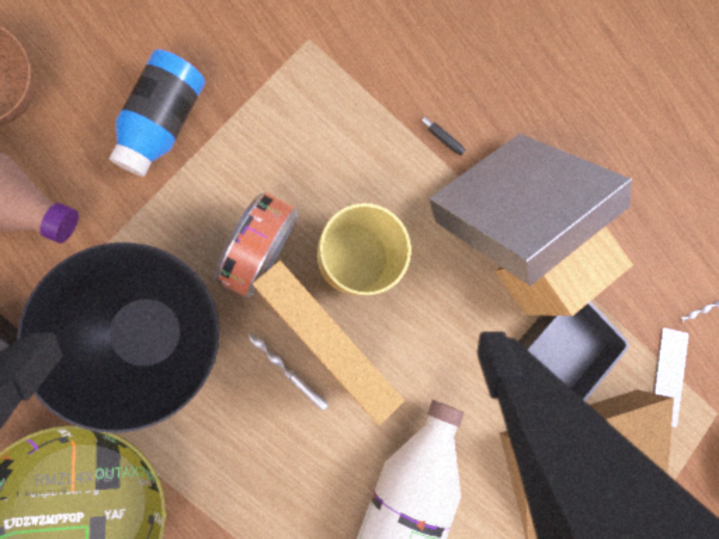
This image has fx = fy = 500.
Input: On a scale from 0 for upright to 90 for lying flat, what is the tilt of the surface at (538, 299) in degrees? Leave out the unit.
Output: 0
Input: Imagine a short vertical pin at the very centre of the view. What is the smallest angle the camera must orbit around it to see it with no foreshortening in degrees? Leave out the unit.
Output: 79
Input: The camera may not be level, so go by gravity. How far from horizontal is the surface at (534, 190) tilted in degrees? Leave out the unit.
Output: 47
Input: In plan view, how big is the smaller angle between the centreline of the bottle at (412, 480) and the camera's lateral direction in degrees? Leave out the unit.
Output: 68
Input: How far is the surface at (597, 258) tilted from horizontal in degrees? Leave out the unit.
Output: 0
